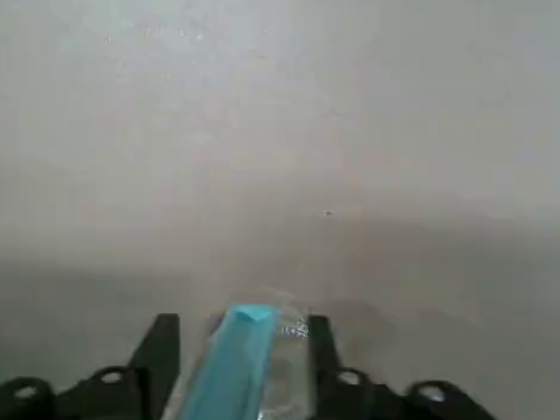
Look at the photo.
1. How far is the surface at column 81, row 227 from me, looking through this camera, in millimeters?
I'd say 256 millimeters.
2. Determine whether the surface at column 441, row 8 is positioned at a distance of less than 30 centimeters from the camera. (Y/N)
Y
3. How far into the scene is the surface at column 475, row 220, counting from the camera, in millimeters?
That's 236 millimeters.
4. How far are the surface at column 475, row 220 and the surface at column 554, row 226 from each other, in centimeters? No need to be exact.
I'd say 4 centimeters.
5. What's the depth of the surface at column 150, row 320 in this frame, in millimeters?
I'd say 261 millimeters.
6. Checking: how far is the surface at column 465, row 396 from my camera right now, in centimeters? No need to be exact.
I'd say 10 centimeters.
